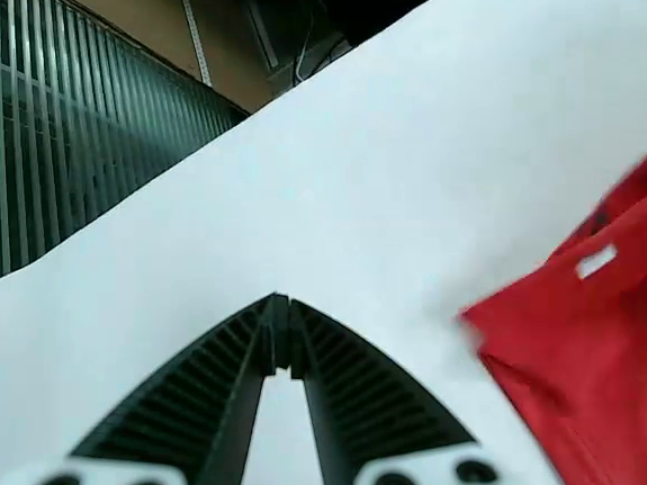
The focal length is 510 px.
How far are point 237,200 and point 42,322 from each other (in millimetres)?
231

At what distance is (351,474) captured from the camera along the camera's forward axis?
0.080m

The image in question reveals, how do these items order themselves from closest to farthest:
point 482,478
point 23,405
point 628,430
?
point 482,478 → point 628,430 → point 23,405

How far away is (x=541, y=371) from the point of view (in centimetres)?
26.4

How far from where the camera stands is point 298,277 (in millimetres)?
345

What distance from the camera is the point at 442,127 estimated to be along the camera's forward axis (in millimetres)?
324

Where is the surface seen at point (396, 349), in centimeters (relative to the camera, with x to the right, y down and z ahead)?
(4.3, 6.3, 30.2)

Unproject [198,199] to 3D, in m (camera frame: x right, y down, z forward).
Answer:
(-0.101, -0.035, 0.408)

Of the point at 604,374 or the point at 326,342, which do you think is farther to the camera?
the point at 604,374

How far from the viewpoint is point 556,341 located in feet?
0.866

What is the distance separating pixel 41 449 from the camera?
417 millimetres

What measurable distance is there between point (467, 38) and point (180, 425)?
0.317 meters

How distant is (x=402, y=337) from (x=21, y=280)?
392 mm

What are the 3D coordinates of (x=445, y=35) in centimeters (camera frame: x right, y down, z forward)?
(8.1, -13.8, 34.0)

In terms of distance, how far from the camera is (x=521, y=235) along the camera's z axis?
0.285m

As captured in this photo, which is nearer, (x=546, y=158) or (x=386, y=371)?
(x=386, y=371)

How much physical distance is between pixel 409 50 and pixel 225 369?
303 mm

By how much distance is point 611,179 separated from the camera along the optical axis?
271 mm

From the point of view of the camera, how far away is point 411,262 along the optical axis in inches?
12.24

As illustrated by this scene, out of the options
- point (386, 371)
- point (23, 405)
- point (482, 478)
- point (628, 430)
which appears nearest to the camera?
point (482, 478)

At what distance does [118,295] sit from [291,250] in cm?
16.9

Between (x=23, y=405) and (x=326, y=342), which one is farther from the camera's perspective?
(x=23, y=405)
